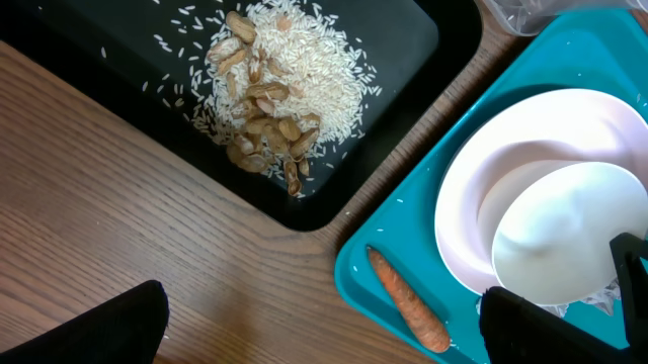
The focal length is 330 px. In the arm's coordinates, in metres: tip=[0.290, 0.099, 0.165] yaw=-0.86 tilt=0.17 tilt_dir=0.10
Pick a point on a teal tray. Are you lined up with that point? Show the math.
Teal tray: at (588, 52)
Going straight down, the gripper lands at: (303, 165)
Error right in the picture ~ 0.215 m
Error up in the picture ~ 0.081 m
Picture right, in the arm's axes = (cos(yaw), sin(yaw)) = (cos(-0.86), sin(-0.86)) = (0.652, -0.758)
Picture up, in the arm's axes = (-sin(yaw), cos(yaw)) = (0.758, 0.652)
Move = error right * picture right + error up * picture up = 0.215 * (0.652, -0.758) + 0.081 * (0.758, 0.652) = (0.202, -0.110) m
Target = tip + move = (0.290, 0.099) + (0.202, -0.110) = (0.492, -0.011) m
Distance to move = sqrt(0.202**2 + (-0.110)**2) = 0.230 m
Lined up (within 0.02 m)? 0.230 >= 0.02, so no
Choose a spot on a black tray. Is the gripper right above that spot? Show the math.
Black tray: at (419, 34)
Going straight down, the gripper lands at: (303, 165)
Error right in the picture ~ 0.083 m
Error up in the picture ~ 0.090 m
Picture right, in the arm's axes = (cos(yaw), sin(yaw)) = (cos(-0.86), sin(-0.86)) = (0.652, -0.758)
Picture up, in the arm's axes = (-sin(yaw), cos(yaw)) = (0.758, 0.652)
Move = error right * picture right + error up * picture up = 0.083 * (0.652, -0.758) + 0.090 * (0.758, 0.652) = (0.122, -0.004) m
Target = tip + move = (0.290, 0.099) + (0.122, -0.004) = (0.412, 0.095) m
Distance to move = sqrt(0.122**2 + (-0.004)**2) = 0.122 m
Lined up (within 0.02 m)? 0.122 >= 0.02, so no
